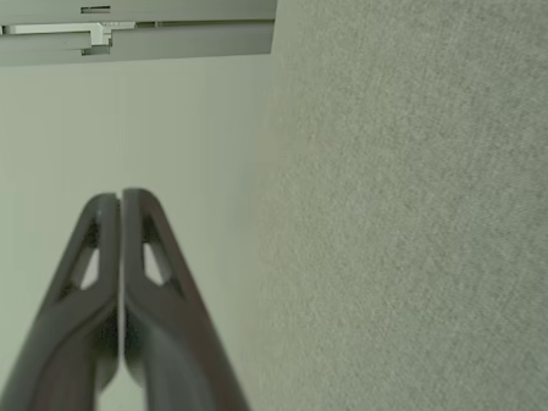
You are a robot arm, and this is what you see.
What is the depth value of the spot at (375, 265)?
Options: 42.6 cm | 29.0 cm
Answer: 29.0 cm
Estimate depth: the spot at (498, 312).
Options: 34.6 cm | 21.9 cm
Answer: 21.9 cm
How far into the scene is the spot at (1, 204), counting from the camera?
Options: 26.1 cm | 45.3 cm | 78.7 cm
Answer: 78.7 cm
Quick check: how far is the spot at (127, 222) from the spot at (383, 314)?
Options: 13.4 cm | 20.9 cm
Answer: 20.9 cm
In terms of distance to the camera, which is greater: the spot at (127, 222) or the spot at (284, 166)?
Options: the spot at (284, 166) | the spot at (127, 222)
Answer: the spot at (284, 166)
